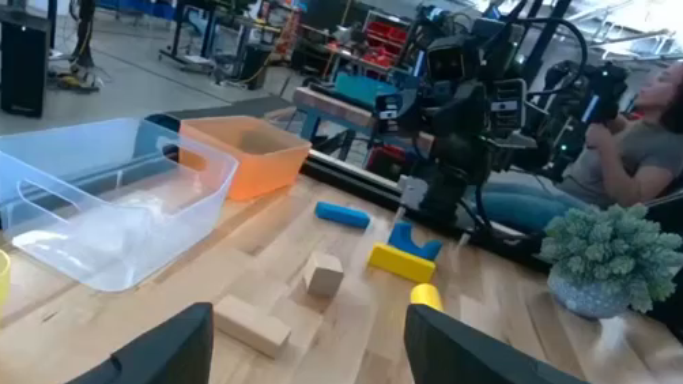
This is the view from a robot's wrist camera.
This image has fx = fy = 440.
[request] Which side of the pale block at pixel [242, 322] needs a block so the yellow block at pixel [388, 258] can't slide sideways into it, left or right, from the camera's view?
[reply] right
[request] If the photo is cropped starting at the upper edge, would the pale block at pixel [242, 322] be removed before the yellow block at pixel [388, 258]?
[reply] no
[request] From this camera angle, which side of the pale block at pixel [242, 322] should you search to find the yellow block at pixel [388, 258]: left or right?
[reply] right
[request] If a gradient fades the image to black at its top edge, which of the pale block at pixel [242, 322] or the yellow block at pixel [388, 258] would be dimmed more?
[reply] the yellow block
